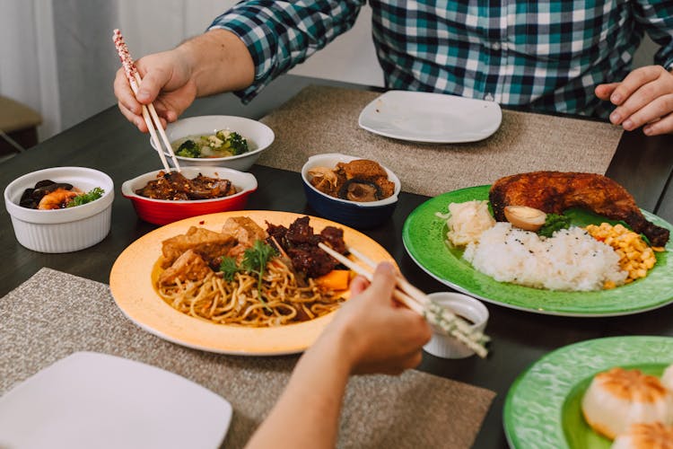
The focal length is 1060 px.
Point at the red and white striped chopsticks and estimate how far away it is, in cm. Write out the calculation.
Pixel: (146, 110)
Edges: (114, 31), (177, 170)
Size in the image = √((177 - 114)² + (170 - 31)²) = 153 px
True size ≈ 17.4 cm
Distance from the camera = focal length · true size / size in the image = 1060 · 17.4 / 153 = 120.5 cm
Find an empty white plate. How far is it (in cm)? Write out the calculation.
Pixel: (430, 118)
Edges: (360, 114), (502, 119)
Size in the image = √((502 - 360)² + (119 - 114)²) = 142 px
True size ≈ 18.9 cm
Distance from the camera = focal length · true size / size in the image = 1060 · 18.9 / 142 = 141.1 cm
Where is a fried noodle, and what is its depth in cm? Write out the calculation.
Pixel: (248, 297)
Edges: (160, 294), (343, 299)
Size in the image = √((343 - 160)² + (299 - 294)²) = 183 px
True size ≈ 16.7 cm
Distance from the camera = focal length · true size / size in the image = 1060 · 16.7 / 183 = 96.7 cm
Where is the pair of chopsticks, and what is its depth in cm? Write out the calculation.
Pixel: (420, 303)
Edges: (318, 243), (486, 349)
Size in the image = √((486 - 318)² + (349 - 243)²) = 199 px
True size ≈ 16.2 cm
Distance from the camera = focal length · true size / size in the image = 1060 · 16.2 / 199 = 86.3 cm
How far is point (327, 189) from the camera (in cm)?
114.4
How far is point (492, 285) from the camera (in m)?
0.99
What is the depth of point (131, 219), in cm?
112.8
